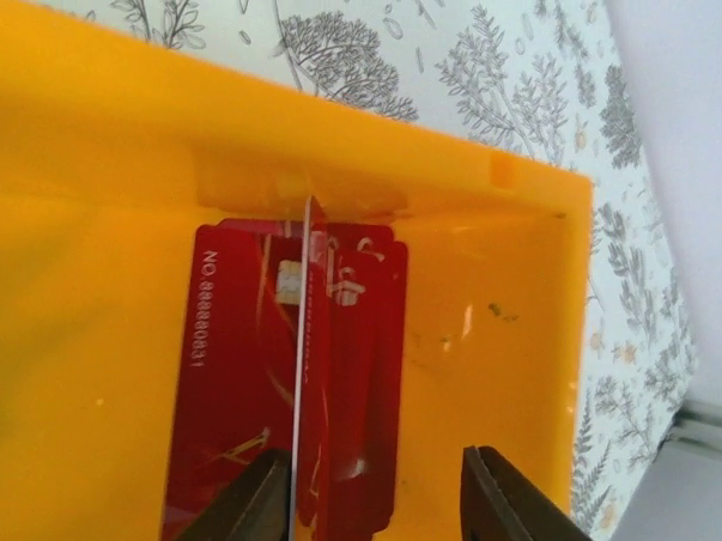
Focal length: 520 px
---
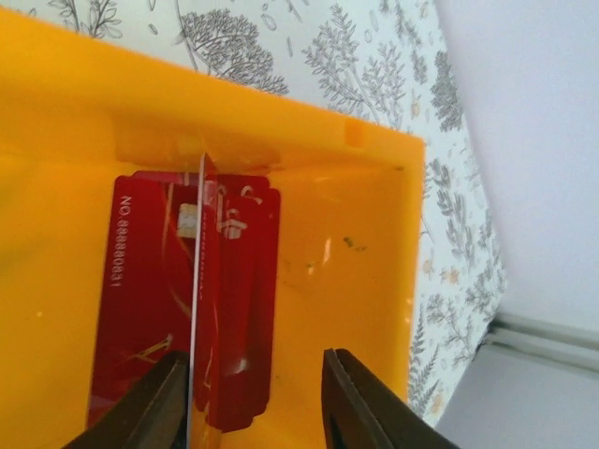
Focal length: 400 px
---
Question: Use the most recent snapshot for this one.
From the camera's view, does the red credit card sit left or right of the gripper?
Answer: left

